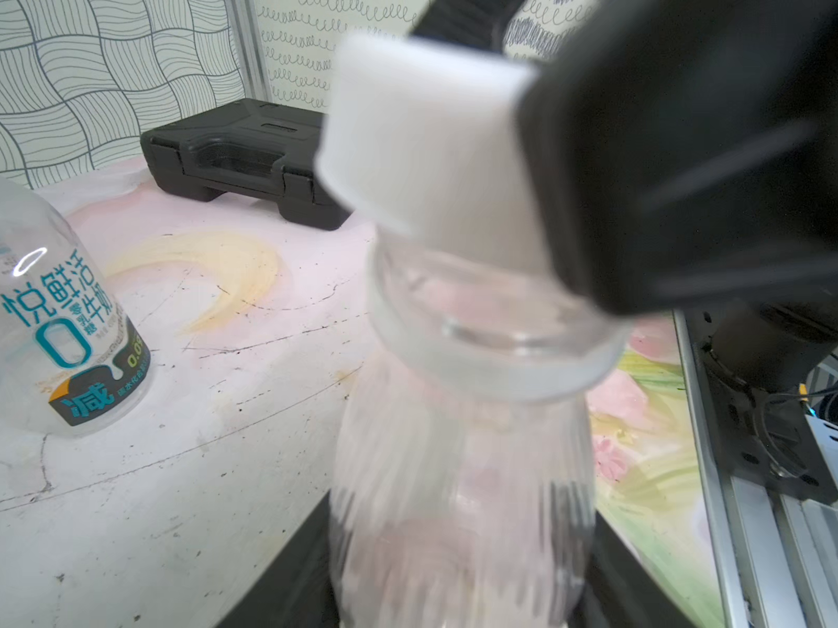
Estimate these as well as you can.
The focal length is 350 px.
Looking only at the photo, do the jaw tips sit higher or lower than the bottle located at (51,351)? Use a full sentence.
The jaw tips are lower in the photo.
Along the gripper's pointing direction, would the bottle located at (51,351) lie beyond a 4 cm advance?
yes
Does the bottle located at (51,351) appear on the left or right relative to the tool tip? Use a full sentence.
To center on the bottle located at (51,351), the arm must translate left.
